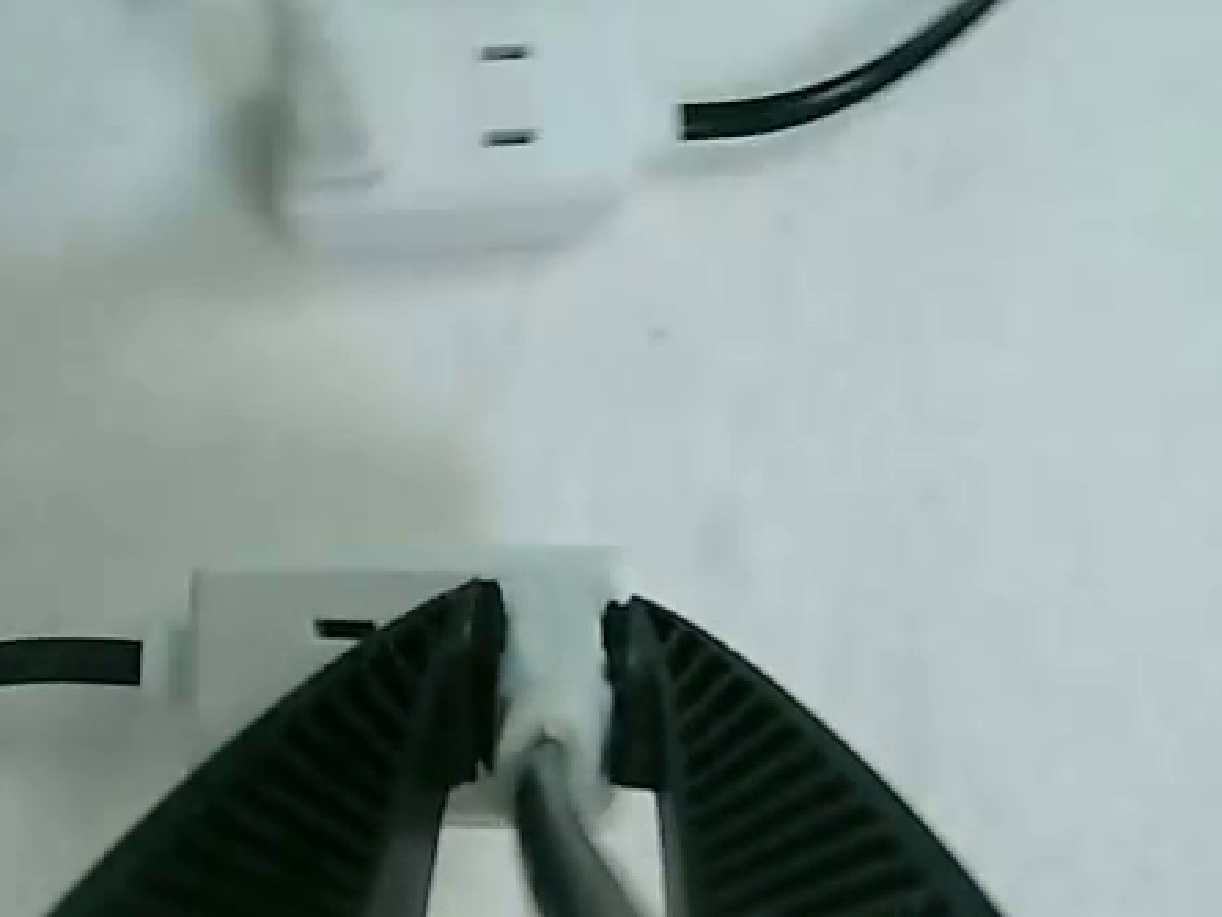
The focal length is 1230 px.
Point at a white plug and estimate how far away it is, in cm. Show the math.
Position in the image: (451, 122)
Endpoints: (472, 1), (472, 248)
Span in pixels = 248 - 1 = 247 px
Real span: about 3.3 cm
Depth = focal length * real span / span in pixels = 1230 * 3.3 / 247 = 16.4 cm
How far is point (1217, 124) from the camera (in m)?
0.204
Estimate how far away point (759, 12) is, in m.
0.195
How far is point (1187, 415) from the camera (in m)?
0.197
